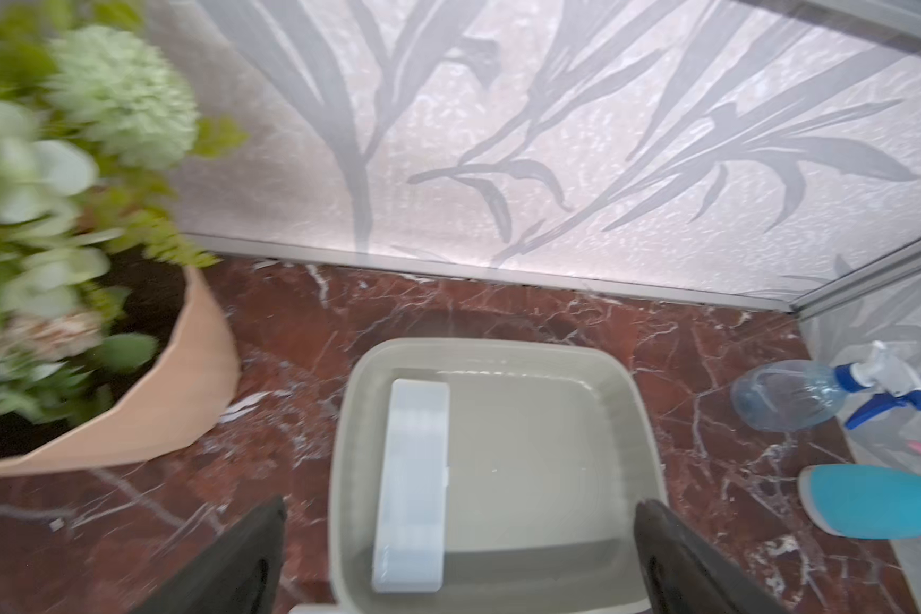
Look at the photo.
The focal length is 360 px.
the potted plant at 95,364 L/R of the jaws: Left.
the flower pot at 169,408 depth along approach from the fingertips: 6 inches.
the flower pot at 169,408 lateral offset from jaws: Left by 9 inches.
jaw tips to the potted plant at 95,364 forward along the tool axis: 6 inches.
